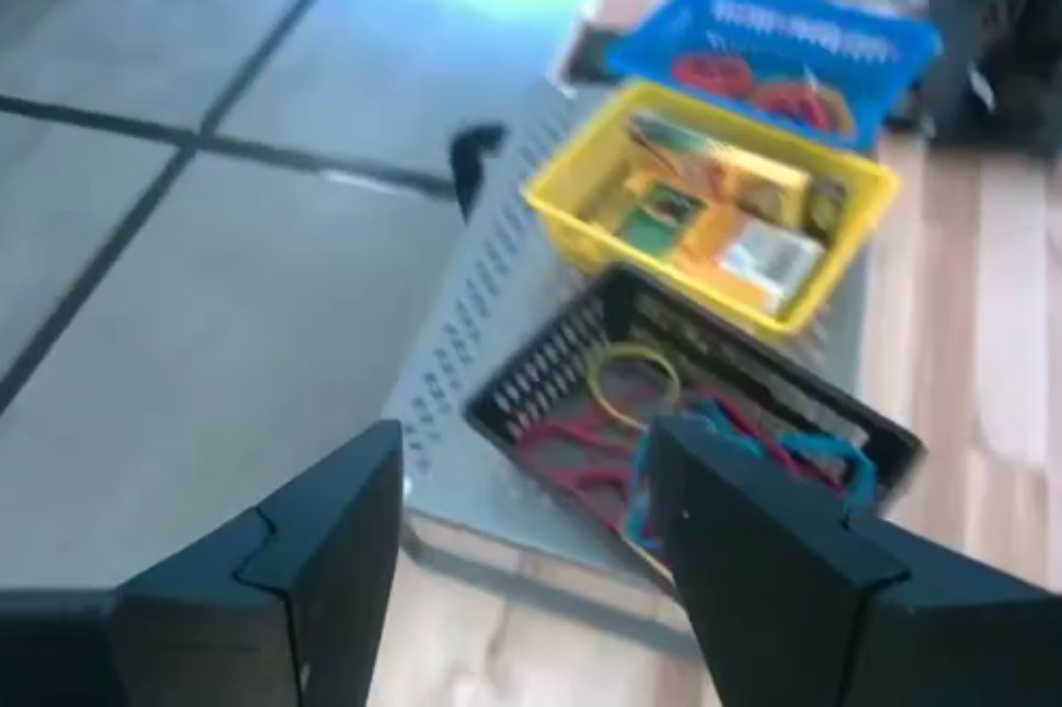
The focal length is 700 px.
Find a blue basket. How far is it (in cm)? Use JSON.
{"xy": [797, 35], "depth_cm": 43.2}
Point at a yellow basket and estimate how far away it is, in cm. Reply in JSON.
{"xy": [583, 163], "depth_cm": 38.6}
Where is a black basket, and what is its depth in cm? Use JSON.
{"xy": [626, 309], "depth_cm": 35.3}
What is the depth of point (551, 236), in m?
0.388
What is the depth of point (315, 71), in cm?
220.7
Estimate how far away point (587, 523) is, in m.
0.327
